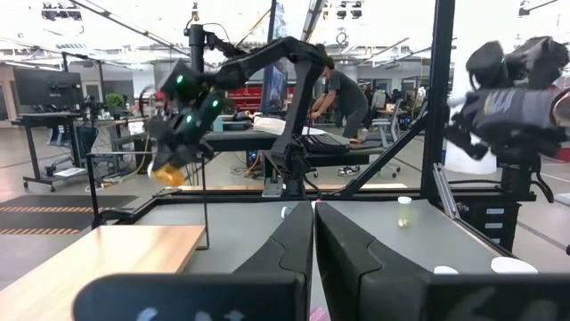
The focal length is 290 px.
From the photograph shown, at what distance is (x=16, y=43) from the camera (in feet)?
12.788

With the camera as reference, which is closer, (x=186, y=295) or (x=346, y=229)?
(x=186, y=295)

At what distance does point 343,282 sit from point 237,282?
0.042 m

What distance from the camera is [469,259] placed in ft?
1.756

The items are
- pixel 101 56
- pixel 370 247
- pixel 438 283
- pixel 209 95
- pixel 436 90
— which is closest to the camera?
pixel 438 283

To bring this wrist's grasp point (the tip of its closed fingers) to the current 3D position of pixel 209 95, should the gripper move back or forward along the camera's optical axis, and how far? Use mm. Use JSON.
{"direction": "forward", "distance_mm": 449}

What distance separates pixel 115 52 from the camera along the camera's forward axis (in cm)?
402.2

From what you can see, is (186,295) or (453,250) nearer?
(186,295)

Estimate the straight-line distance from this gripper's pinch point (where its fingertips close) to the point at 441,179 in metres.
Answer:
0.728

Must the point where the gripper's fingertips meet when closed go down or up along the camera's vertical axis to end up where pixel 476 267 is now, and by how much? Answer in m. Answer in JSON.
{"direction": "down", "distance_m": 0.168}

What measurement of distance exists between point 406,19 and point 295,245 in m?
4.460

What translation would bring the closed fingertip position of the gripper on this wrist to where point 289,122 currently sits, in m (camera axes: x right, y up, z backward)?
(-0.005, 0.119, -0.603)

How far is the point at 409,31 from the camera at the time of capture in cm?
383.0

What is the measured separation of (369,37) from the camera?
12.709 ft

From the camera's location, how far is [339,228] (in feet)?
0.264

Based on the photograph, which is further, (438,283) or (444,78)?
(444,78)

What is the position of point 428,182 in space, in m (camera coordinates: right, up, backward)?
(0.382, -0.052, -0.777)

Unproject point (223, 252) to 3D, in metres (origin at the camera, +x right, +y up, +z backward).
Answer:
(-0.130, -0.179, -0.578)

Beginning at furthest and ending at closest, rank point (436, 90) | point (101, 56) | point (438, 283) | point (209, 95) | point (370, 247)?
point (101, 56) → point (436, 90) → point (209, 95) → point (370, 247) → point (438, 283)

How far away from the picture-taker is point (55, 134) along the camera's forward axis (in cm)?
348.7

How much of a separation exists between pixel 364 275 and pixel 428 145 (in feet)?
2.548

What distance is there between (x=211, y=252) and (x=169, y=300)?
583mm

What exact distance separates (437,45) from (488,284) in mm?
757

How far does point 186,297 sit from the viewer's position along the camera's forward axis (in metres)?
0.036

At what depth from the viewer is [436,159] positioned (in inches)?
29.53

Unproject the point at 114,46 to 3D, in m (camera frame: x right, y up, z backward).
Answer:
(-2.422, 1.626, -3.995)

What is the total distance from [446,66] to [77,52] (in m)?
4.887
